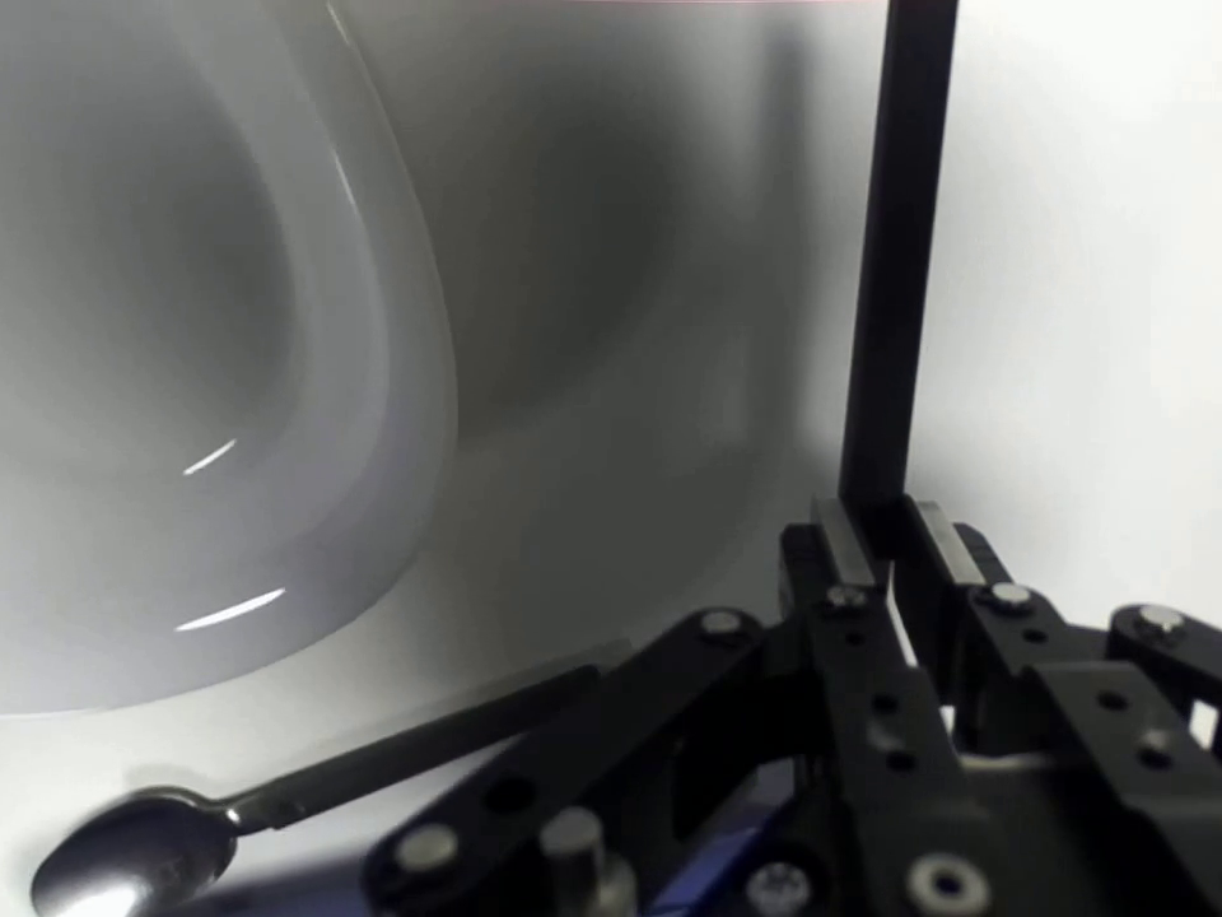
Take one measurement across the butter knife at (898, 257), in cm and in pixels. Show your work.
Actual span ~ 1.2 cm
Edge pixels: (862, 254), (929, 261)
Span in the image = sqrt((929 - 862)**2 + (261 - 254)**2) = 67 px
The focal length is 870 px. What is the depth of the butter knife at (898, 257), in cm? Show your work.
Distance from the camera = focal length * actual span / span in the image = 870 * 1.2 / 67 = 15.6 cm
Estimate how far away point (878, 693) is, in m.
0.098
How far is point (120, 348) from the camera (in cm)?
22.2
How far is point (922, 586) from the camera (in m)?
0.145
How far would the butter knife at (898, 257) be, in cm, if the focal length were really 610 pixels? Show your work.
Distance from the camera = focal length * actual span / span in the image = 610 * 1.2 / 67 = 10.9 cm
